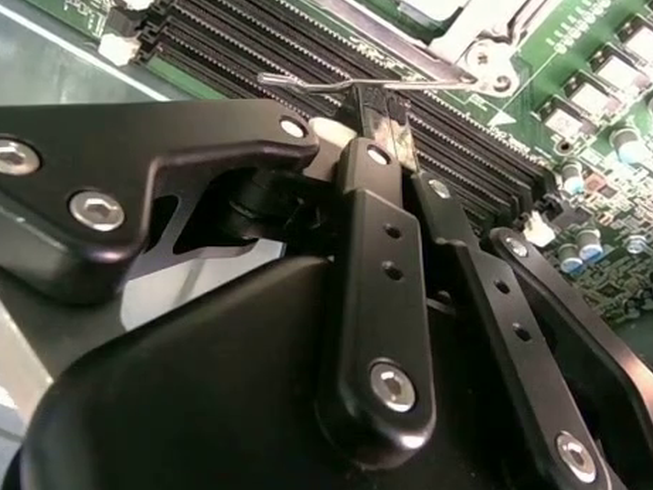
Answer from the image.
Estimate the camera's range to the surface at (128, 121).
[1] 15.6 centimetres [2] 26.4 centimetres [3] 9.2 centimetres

3

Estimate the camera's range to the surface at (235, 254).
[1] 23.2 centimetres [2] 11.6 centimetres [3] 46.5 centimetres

2

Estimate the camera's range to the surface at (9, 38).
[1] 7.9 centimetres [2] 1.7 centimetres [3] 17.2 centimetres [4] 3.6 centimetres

3

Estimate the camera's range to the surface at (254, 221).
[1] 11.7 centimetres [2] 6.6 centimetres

1

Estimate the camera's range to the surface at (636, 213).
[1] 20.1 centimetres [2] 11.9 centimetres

1

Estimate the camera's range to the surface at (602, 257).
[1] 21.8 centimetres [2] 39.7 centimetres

1

